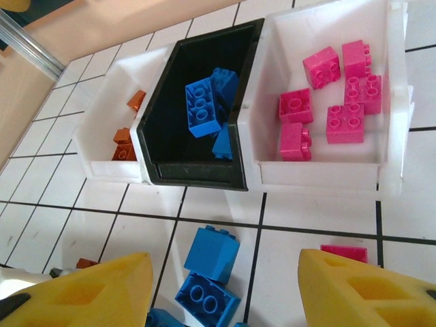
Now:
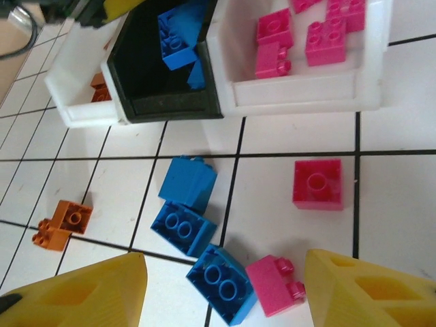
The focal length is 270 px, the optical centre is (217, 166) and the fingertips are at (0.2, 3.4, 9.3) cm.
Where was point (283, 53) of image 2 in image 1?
[306, 133]
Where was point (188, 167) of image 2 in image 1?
[214, 240]
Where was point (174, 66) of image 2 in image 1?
[198, 134]
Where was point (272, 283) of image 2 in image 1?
out of view
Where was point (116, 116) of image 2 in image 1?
[140, 176]
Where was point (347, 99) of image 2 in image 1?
[369, 189]
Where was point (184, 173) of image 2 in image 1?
[210, 246]
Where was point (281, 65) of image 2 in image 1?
[304, 145]
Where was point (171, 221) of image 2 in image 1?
[195, 293]
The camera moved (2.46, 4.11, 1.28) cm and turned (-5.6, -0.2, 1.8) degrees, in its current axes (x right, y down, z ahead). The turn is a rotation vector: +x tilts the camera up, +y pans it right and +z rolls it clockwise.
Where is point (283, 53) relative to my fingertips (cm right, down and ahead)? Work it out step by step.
In image 1: (306, 133)
Lens distortion: small
With the camera's turn undone = (306, 133) rotated by (5.6, 0.2, -1.8) degrees = (307, 103)
Shift in y = 103 - 53 = 50 px
Pixels from centre = 103 - 166 = -63 px
Depth = (focal length * move down - pixels from centre * move ahead) / shift = (270 * 4.11 - (-63) * 1.28) / 50 = (1109.7 - (-80.64)) / 50 = 1190.34 / 50 = 23.8 cm
Right of the camera = (x - centre x) * depth / focal length = (283 - 217) * 23.8 / 270 = 5.8 cm
Down from the camera = (y - centre y) * depth / focal length = (53 - 166) * 23.8 / 270 = -10.0 cm
Offset = (right, down, depth) - fingertips = (5.8, -10.0, 23.8) - (0.2, 3.4, 9.3) = (5.6, -13.4, 14.5) cm
If I closed now, would that point be between the fingertips? no
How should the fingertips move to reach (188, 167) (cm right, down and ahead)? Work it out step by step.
In image 1: (214, 240)
Lens distortion: small
With the camera's turn undone = (214, 240) rotated by (5.6, 0.2, -1.8) degrees = (217, 212)
Shift in y = 212 - 167 = 45 px
Pixels from centre = 212 - 166 = 46 px
Depth = (focal length * move down - pixels from centre * move ahead) / shift = (270 * 4.11 - 46 * 1.28) / 45 = (1109.7 - 58.88) / 45 = 1050.82 / 45 = 23.4 cm
Right of the camera = (x - centre x) * depth / focal length = (188 - 217) * 23.4 / 270 = -2.5 cm
Down from the camera = (y - centre y) * depth / focal length = (167 - 166) * 23.4 / 270 = 0.1 cm
Offset = (right, down, depth) - fingertips = (-2.5, 0.1, 23.4) - (0.2, 3.4, 9.3) = (-2.7, -3.3, 14.1) cm
If I closed now, would that point be between the fingertips? no
